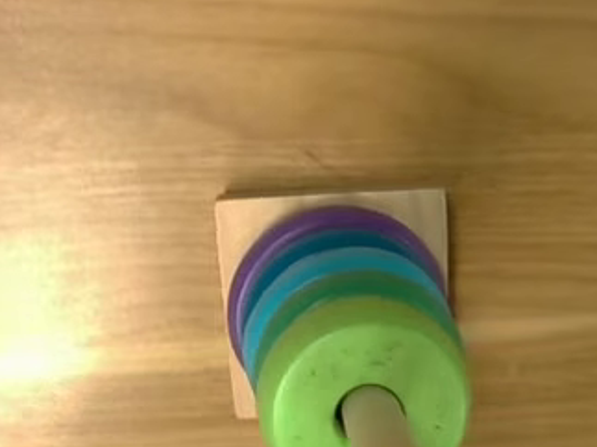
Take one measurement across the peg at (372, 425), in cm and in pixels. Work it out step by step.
Actual size ~ 1.4 cm
Edge pixels: (347, 433), (405, 417)
Size in pixels = sqrt((405 - 347)**2 + (433 - 417)**2) = 60 px
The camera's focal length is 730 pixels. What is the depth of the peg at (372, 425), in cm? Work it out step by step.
Depth = focal length * actual size / size in pixels = 730 * 1.4 / 60 = 17.0 cm
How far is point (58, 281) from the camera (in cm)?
27.1
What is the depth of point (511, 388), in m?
0.31
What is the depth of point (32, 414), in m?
0.28
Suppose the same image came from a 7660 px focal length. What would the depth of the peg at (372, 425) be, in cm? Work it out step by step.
Depth = focal length * actual size / size in pixels = 7660 * 1.4 / 60 = 178.7 cm
